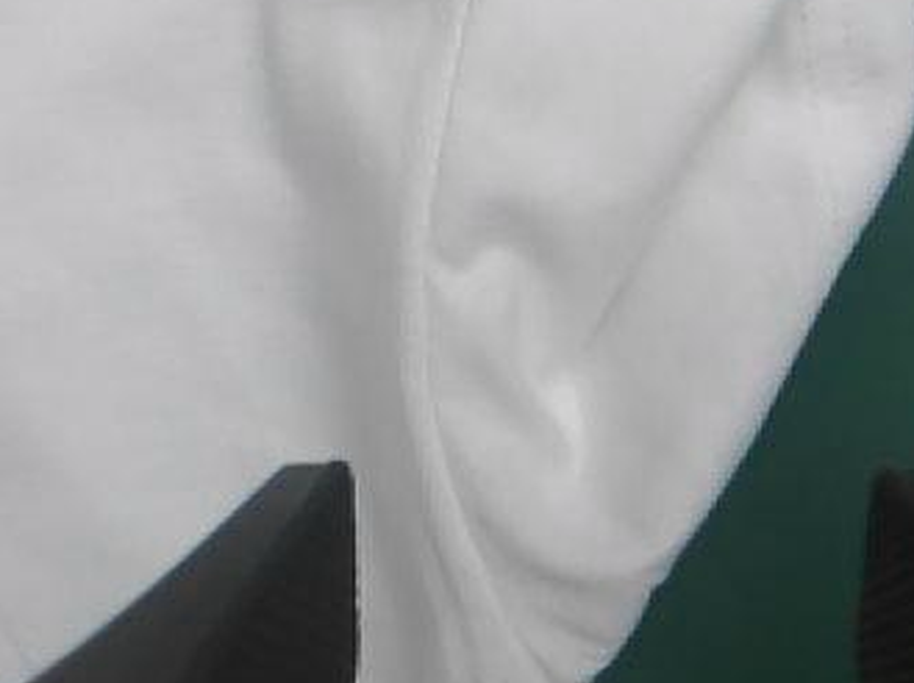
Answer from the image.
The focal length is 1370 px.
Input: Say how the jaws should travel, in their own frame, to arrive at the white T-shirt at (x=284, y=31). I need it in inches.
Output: Left: 2.0 inches, then up: 0.9 inches, then forward: 4.4 inches
